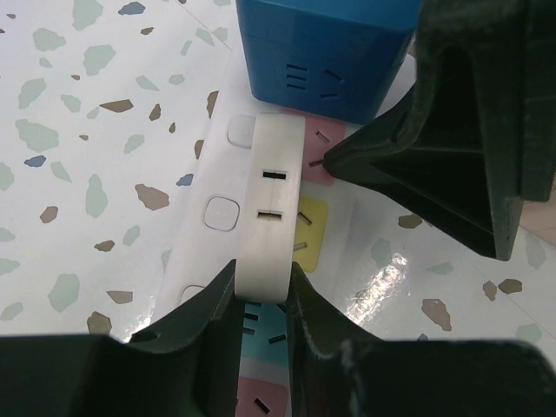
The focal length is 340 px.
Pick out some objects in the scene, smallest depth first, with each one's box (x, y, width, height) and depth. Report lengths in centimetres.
1. blue plastic block: [236, 0, 186, 124]; 12.0 cm
2. blue plastic block: [242, 302, 46, 65]; 15.2 cm

